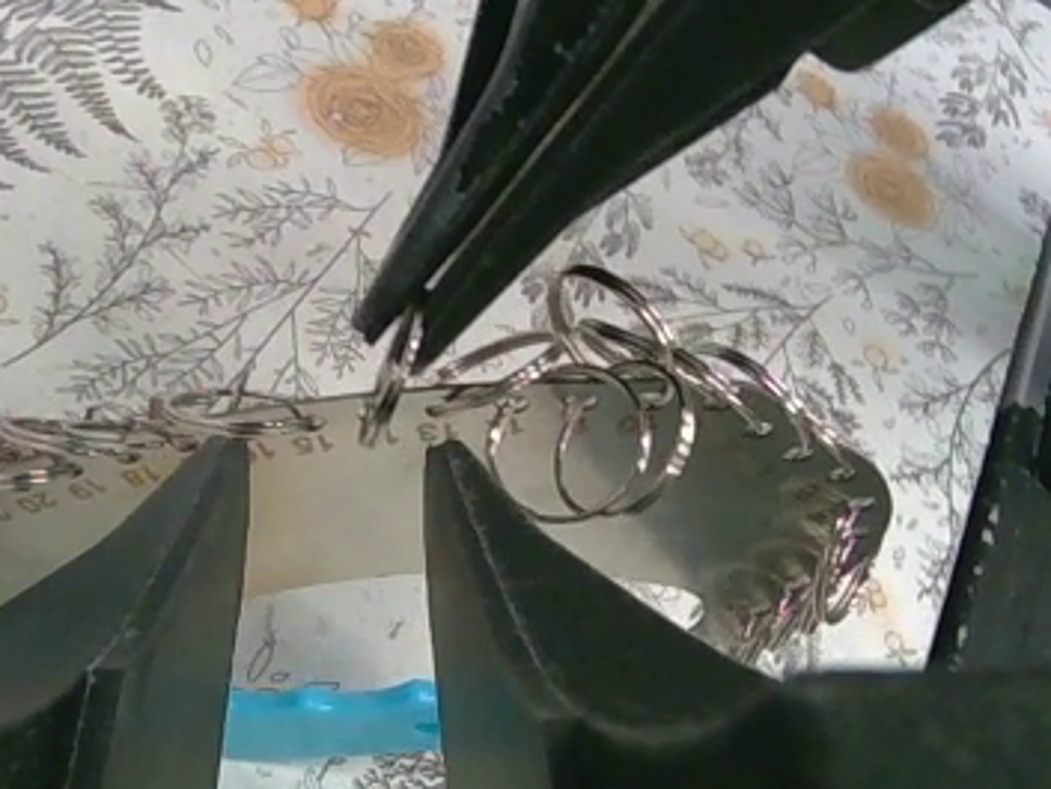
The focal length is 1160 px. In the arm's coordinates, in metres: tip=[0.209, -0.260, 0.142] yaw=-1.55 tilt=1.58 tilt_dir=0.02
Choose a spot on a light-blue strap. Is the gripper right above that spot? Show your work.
Light-blue strap: at (302, 724)
Going straight down, the gripper lands at: (161, 787)
Gap right in the image ≈ 0.023 m
Gap up in the image ≈ 0.006 m
Image right, in the arm's axes = (cos(yaw), sin(yaw)) = (cos(-1.55), sin(-1.55)) = (0.021, -1.000)
Image up, in the arm's axes = (-sin(yaw), cos(yaw)) = (1.000, 0.021)
Move = gap right × image right + gap up × image up = 0.023 × (0.021, -1.000) + 0.006 × (1.000, 0.021) = (0.006, -0.023) m
Target = tip + move = (0.209, -0.260) + (0.006, -0.023) = (0.215, -0.283) m
Distance to move = √(0.006² + (-0.023)²) = 0.024 m
Lined up (within 0.02 m)? 0.024 ≥ 0.02, so no
